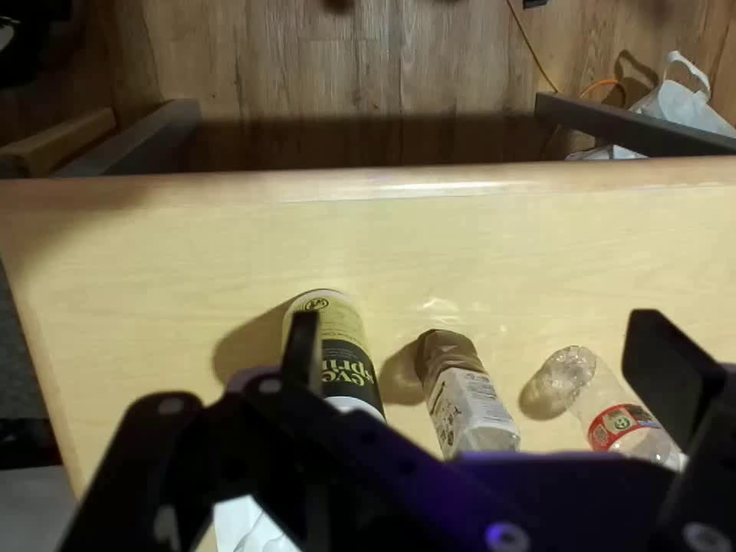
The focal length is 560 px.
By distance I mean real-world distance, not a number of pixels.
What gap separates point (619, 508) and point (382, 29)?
4.152ft

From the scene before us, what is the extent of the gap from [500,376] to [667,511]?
1.958ft

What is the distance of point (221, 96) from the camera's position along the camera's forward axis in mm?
1231

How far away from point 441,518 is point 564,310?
1.959 ft

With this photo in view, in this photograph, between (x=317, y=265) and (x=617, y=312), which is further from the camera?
(x=617, y=312)

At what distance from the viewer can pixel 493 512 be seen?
0.073 metres

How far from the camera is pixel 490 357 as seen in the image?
64.4cm

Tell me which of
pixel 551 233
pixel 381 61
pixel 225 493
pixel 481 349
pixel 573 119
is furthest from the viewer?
pixel 381 61

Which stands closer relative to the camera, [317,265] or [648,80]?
[317,265]

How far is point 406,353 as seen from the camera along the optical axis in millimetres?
628

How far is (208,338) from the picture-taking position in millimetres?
595

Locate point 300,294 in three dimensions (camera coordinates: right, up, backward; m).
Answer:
(-0.071, -0.020, -0.586)

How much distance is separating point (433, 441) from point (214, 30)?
0.954 m

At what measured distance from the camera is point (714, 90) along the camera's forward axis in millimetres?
1348

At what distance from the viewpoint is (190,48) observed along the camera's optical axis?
1.184 metres

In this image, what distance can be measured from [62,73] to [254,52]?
39.6 centimetres

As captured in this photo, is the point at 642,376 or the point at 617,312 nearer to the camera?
the point at 642,376

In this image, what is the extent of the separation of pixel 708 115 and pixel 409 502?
1347mm

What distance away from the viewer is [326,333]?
0.504 m

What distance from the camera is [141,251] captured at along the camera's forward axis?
0.549 m

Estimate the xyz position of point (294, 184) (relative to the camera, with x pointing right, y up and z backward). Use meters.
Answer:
(-0.071, 0.088, -0.540)

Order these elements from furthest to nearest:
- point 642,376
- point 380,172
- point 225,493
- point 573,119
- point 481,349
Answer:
point 573,119
point 481,349
point 380,172
point 642,376
point 225,493

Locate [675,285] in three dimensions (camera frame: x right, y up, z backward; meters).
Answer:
(0.347, -0.011, -0.634)
